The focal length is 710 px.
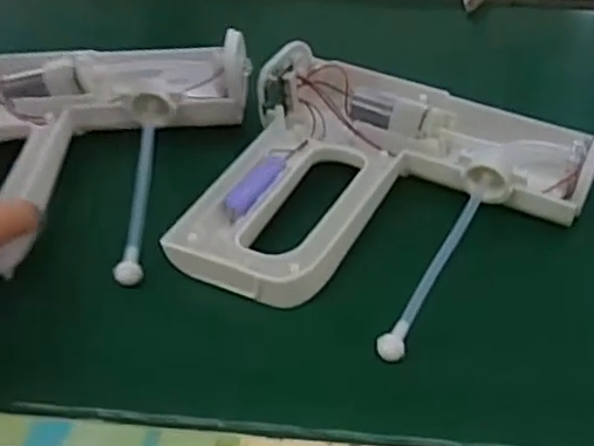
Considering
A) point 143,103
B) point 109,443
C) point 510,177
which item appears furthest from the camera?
point 143,103

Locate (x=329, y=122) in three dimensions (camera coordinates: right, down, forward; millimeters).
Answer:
(23, -68, 487)

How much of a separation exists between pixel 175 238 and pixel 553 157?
0.22 meters

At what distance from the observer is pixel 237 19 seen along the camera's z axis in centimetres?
62.4

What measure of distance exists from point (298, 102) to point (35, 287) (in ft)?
0.69

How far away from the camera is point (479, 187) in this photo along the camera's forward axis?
40.7cm

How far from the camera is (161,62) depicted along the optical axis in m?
0.51

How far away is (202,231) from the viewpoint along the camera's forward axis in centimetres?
41.1

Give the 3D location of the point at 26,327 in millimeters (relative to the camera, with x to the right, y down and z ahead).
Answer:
(-176, 69, 483)

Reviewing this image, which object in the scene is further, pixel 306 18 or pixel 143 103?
pixel 306 18

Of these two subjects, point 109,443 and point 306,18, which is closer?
point 109,443

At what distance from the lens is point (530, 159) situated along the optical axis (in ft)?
1.36

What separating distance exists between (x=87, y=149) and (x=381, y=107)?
0.655ft

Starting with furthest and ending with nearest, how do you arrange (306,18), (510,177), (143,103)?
1. (306,18)
2. (143,103)
3. (510,177)

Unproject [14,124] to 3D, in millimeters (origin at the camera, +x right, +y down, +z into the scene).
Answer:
(-182, -63, 486)

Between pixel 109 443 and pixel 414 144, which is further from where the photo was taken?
pixel 414 144

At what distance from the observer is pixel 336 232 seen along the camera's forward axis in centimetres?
39.4

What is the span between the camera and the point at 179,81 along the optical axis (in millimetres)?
488

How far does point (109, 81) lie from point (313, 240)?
20.3 cm

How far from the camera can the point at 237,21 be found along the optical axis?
62.3 centimetres

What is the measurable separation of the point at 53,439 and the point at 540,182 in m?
0.30

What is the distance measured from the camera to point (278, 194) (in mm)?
423

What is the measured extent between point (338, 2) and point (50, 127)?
10.67 inches
